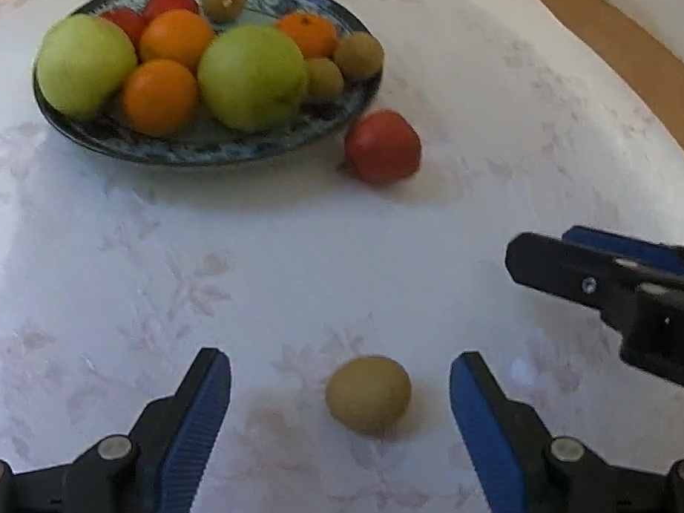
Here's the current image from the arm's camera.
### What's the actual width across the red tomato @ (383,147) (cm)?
Roughly 3.2 cm.

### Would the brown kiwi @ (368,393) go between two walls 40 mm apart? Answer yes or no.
Yes.

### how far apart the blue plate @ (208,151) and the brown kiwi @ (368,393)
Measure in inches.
It comes to 4.5 in.

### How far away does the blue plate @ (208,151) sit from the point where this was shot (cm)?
Estimated at 17.7 cm.

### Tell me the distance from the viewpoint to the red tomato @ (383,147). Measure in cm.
Maybe 17.6 cm.

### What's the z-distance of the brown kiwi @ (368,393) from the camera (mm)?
It's about 126 mm away.

